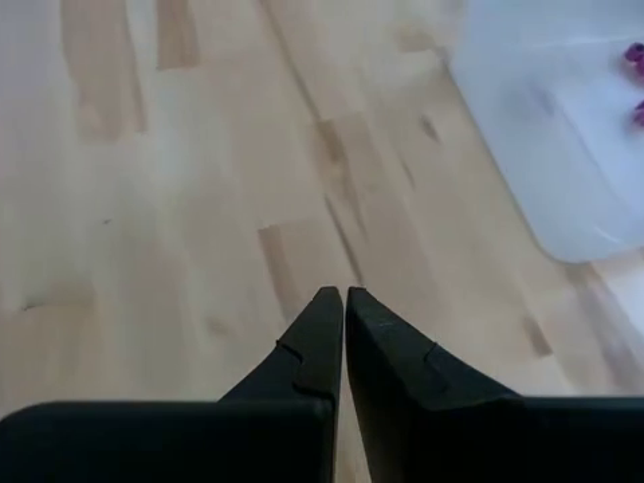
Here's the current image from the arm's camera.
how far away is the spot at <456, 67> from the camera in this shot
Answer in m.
approx. 0.316 m
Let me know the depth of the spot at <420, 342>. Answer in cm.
approx. 7.7 cm
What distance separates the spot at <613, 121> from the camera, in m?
approx. 0.313 m
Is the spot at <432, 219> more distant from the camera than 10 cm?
yep
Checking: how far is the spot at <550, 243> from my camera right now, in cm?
approx. 26.2 cm
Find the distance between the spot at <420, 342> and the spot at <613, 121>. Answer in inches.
approx. 12.6 in
